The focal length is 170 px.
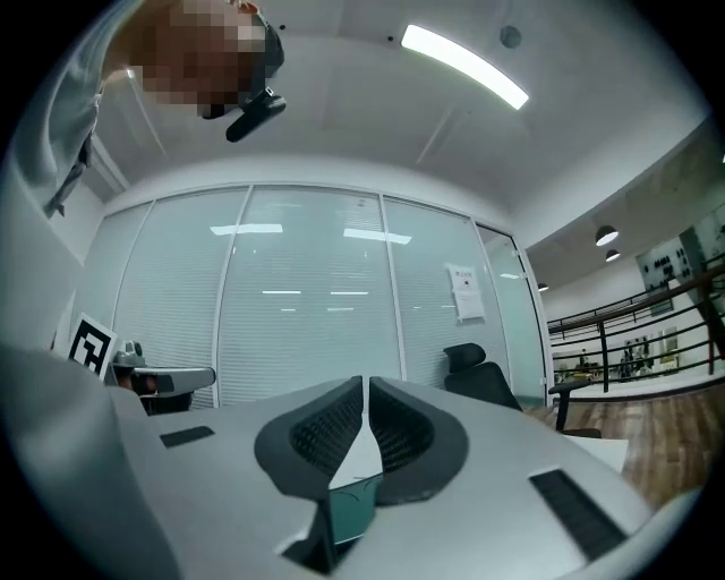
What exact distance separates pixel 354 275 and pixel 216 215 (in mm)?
1188

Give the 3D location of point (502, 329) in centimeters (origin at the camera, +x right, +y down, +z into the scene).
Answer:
(135.5, 38.1, 139.7)

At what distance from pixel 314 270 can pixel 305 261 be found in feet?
0.297

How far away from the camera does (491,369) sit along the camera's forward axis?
100.8cm

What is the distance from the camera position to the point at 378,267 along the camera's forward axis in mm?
1228

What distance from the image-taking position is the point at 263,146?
4.456 ft

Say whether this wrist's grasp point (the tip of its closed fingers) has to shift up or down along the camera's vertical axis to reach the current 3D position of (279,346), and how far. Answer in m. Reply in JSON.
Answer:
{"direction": "down", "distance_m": 0.270}

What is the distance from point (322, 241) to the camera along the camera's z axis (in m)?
1.181

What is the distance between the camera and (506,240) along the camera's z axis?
2037 mm

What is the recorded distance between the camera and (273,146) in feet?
4.559

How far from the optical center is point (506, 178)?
217.5 centimetres

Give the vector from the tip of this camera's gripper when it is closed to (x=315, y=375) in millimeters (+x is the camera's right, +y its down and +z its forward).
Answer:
(-275, 438, 801)

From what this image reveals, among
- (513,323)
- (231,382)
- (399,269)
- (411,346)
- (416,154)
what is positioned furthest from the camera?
(416,154)

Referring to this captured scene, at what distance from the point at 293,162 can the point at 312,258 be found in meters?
1.118

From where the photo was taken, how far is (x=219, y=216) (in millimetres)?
1032

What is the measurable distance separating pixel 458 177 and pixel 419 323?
2.341 meters

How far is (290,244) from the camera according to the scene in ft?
3.653

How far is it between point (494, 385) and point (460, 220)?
1661mm

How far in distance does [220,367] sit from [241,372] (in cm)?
14.1

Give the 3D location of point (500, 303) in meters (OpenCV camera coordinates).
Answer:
(1.377, 0.129, 1.473)

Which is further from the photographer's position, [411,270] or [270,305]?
[411,270]

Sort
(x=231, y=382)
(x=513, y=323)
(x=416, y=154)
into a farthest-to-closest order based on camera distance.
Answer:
(x=416, y=154) → (x=513, y=323) → (x=231, y=382)

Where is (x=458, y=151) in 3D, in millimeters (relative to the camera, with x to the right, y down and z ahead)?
(1450, -2156, 2021)

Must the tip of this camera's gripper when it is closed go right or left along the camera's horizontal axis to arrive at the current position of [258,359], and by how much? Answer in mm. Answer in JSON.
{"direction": "left", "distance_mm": 597}

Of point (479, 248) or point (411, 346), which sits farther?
point (479, 248)

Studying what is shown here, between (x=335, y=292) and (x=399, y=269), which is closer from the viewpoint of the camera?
(x=335, y=292)

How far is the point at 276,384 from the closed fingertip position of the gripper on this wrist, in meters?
0.999
